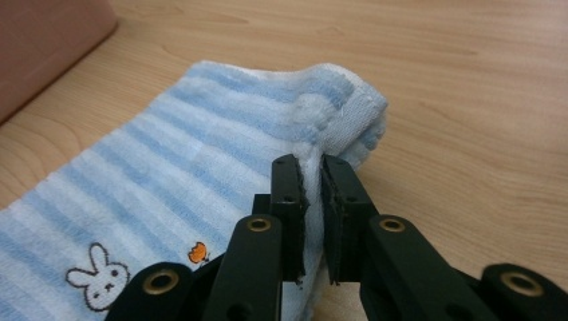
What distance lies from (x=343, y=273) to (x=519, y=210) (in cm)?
10.4

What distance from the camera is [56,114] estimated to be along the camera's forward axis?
213 mm

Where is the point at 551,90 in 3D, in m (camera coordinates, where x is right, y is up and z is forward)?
(0.153, 0.040, 0.165)

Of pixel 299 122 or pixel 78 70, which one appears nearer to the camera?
pixel 299 122

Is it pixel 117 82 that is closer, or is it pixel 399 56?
pixel 399 56

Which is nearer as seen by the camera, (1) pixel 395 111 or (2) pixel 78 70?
(1) pixel 395 111

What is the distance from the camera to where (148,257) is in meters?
0.11

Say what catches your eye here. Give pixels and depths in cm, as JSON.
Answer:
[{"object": "towel", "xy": [166, 166], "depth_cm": 14.1}]

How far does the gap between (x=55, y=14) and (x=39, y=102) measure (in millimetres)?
68

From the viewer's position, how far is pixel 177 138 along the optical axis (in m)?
0.16

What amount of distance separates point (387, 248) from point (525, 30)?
0.22m

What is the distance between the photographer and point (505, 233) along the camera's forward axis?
0.411 feet

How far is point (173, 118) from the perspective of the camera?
6.55 inches

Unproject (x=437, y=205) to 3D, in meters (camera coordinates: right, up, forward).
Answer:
(0.072, -0.021, 0.136)

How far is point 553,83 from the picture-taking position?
0.17 m

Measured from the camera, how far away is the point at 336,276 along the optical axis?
7.8 cm

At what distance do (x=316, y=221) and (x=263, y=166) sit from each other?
0.157 feet

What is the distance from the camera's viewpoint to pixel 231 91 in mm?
172
